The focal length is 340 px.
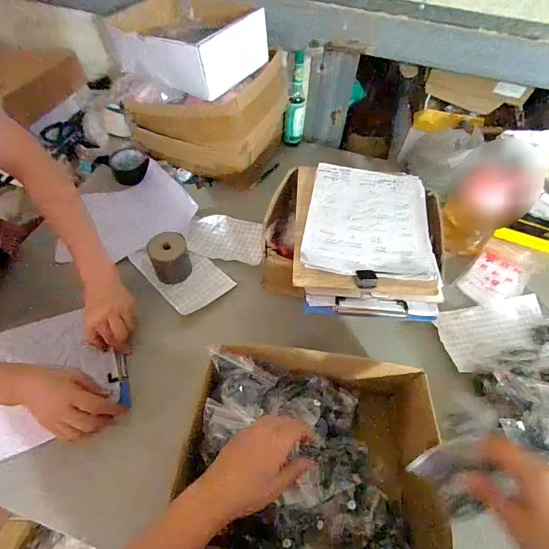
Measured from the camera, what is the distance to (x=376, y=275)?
1.777ft

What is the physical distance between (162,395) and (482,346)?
0.58 m

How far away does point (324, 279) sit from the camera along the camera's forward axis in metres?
0.55

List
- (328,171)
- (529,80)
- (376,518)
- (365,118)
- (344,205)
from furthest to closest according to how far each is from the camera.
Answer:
(365,118) > (529,80) > (328,171) > (344,205) > (376,518)

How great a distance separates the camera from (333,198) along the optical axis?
0.66 meters

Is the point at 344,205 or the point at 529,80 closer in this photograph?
the point at 344,205

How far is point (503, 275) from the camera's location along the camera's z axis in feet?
2.41

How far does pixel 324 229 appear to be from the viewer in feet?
1.98

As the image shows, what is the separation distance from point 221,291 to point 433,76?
33.03 inches

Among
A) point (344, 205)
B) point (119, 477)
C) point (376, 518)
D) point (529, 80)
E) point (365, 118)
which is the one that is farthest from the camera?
point (365, 118)

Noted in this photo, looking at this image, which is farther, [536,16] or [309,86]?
[309,86]

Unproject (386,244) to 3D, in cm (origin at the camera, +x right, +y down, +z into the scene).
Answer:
(19.3, -5.1, 58.6)

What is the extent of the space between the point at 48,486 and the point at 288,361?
0.39 meters

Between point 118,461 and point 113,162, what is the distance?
0.72 m

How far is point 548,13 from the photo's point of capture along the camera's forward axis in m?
0.65

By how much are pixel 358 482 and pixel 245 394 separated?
0.20 m

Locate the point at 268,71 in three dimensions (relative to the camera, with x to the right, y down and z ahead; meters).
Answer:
(-0.013, -0.459, 0.772)

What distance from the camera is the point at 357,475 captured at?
48.4cm

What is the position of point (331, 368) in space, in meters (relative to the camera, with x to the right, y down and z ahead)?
(0.089, 0.146, 0.528)

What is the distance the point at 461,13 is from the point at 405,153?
1.060 feet

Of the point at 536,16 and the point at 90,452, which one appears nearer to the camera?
the point at 90,452

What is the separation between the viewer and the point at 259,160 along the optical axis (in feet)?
2.89

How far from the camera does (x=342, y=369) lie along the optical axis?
529 millimetres
